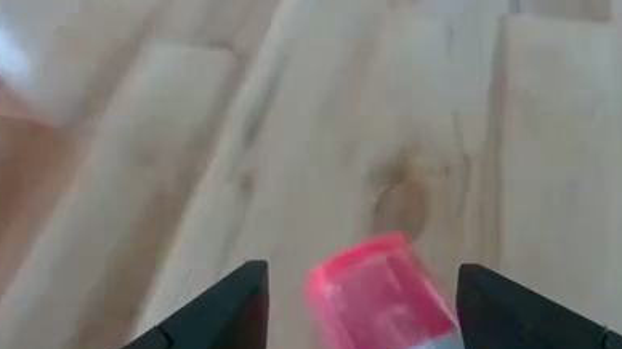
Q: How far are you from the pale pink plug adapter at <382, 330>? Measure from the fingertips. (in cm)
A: It's 0.9 centimeters.
